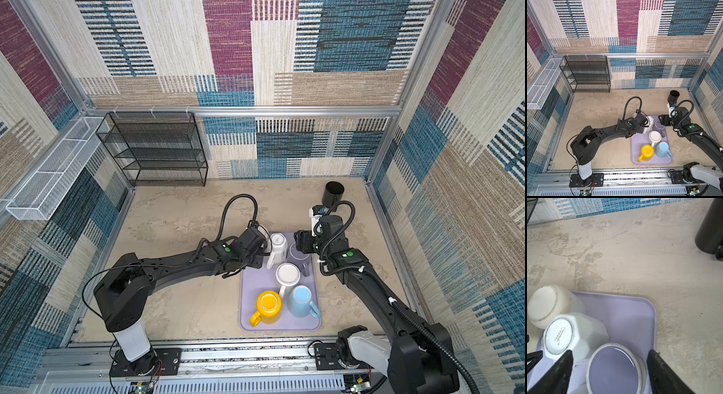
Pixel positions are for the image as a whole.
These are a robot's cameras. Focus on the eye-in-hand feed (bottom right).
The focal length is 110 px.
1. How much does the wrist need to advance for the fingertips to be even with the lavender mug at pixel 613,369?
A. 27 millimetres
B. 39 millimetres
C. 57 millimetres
A. 27 millimetres
